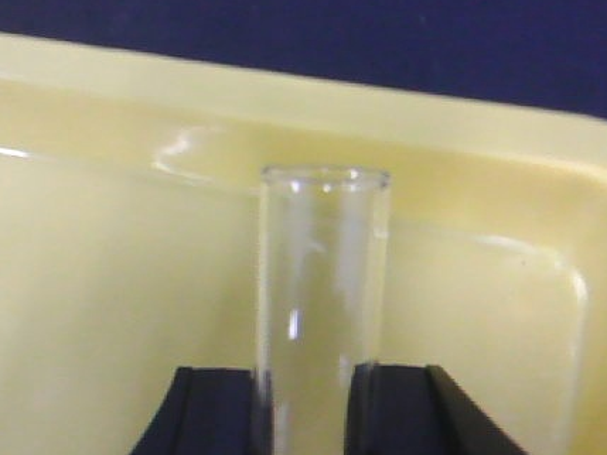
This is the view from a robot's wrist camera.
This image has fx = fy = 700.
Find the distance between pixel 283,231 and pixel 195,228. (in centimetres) Straight line: 8.2 cm.
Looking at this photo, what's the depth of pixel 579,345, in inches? Estimated at 6.6 in.
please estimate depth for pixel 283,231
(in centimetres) Close to 12.3 cm.
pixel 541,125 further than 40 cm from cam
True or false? False.
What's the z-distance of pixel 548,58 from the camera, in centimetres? Roughly 20.1 cm from the viewpoint.
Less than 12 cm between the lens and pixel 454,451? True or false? True.
